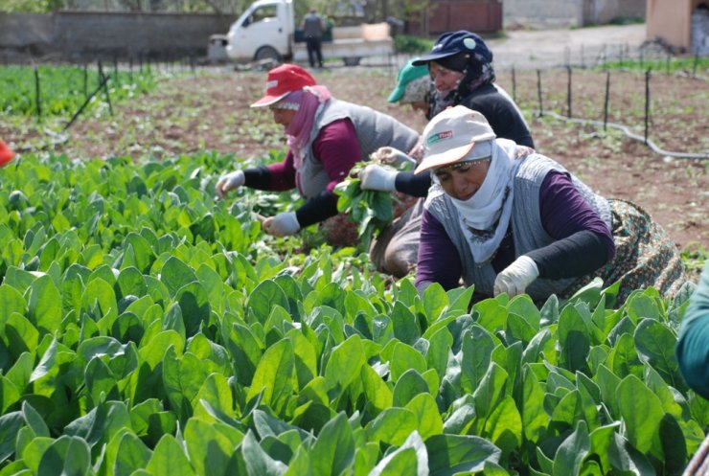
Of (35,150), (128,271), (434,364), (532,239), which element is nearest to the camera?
(434,364)

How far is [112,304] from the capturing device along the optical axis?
2.79 m

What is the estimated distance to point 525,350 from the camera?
8.04 feet

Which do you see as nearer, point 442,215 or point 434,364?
point 434,364

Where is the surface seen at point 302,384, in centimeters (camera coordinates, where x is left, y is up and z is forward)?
(13, -36, 224)

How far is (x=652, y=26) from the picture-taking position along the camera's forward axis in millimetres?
26078

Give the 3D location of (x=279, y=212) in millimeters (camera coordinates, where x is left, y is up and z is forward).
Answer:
(510, 175, 6102)

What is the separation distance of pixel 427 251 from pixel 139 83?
14726 millimetres

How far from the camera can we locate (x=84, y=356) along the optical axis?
2365 millimetres

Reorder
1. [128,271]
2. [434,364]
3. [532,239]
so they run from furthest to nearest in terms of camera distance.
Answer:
[532,239], [128,271], [434,364]

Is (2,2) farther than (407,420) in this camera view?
Yes

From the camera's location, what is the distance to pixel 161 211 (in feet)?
15.6

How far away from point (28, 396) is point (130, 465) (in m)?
0.58

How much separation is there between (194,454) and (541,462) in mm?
736

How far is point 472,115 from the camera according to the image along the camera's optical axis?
3.34 m

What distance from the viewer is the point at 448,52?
4.49 metres

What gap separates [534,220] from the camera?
11.5ft

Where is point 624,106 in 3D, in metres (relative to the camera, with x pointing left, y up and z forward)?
(-3.94, 1.92, 13.16)

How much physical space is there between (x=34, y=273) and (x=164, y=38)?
3094 centimetres

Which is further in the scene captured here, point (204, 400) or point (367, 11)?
point (367, 11)

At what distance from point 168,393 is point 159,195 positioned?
305 cm

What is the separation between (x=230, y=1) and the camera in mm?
36719

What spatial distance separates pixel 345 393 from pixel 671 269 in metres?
2.07
